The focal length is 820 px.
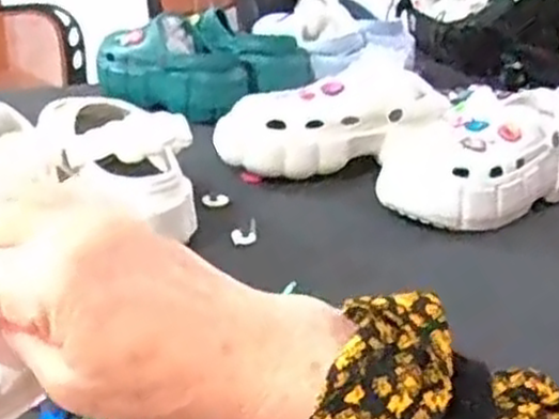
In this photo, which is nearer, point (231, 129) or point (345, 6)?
point (231, 129)

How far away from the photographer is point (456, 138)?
0.843 meters

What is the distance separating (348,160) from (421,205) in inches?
6.12

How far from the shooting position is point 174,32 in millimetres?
1172

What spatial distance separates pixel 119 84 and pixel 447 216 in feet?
1.920

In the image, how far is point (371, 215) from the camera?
0.849 m

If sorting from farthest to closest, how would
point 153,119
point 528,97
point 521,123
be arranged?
point 528,97, point 521,123, point 153,119

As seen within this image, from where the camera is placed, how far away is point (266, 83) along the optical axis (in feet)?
3.875

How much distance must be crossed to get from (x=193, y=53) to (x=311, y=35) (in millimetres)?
207

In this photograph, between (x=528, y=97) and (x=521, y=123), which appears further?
(x=528, y=97)

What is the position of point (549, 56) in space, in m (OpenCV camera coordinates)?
(0.457, -0.257, 1.412)

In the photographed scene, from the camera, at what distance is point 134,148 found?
29.02 inches

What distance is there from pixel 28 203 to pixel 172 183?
17.90 inches

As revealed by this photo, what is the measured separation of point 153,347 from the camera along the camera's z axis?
0.840 ft

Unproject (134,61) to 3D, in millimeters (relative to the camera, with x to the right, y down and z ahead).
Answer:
(-204, -206, 1168)

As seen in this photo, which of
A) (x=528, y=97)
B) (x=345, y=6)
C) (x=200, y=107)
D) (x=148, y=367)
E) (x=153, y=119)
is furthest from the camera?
(x=345, y=6)

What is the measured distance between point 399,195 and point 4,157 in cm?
37.2

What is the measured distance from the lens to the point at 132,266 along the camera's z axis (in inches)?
10.23

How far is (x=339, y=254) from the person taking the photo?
2.603ft

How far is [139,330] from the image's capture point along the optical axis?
0.254 meters

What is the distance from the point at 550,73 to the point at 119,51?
2.377 ft

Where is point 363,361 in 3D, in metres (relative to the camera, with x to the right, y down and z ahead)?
(0.027, 0.049, 0.261)

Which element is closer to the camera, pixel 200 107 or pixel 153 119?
pixel 153 119
